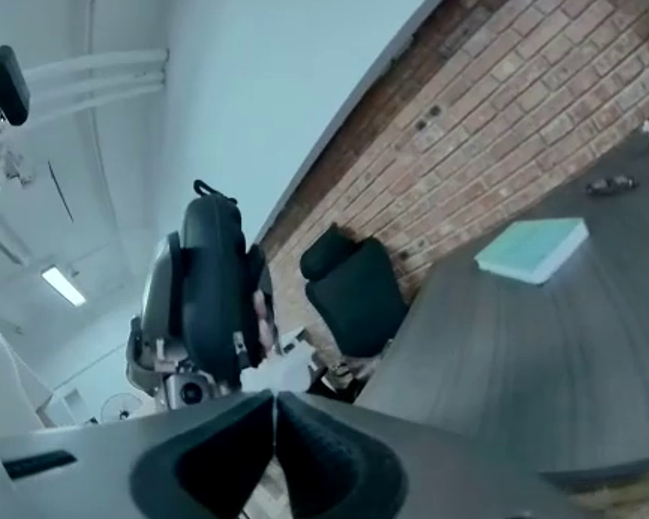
Question: Which has the larger distance to the camera, the point at 357,144 or the case at pixel 210,288?
Answer: The point at 357,144 is more distant.

Question: For this image, determine the depth of the point at 460,309.
Answer: Estimated at 49.4 centimeters.

Question: If I'm looking through this camera, how far away is the point at 297,251?
Answer: Its depth is about 136.3 centimeters.

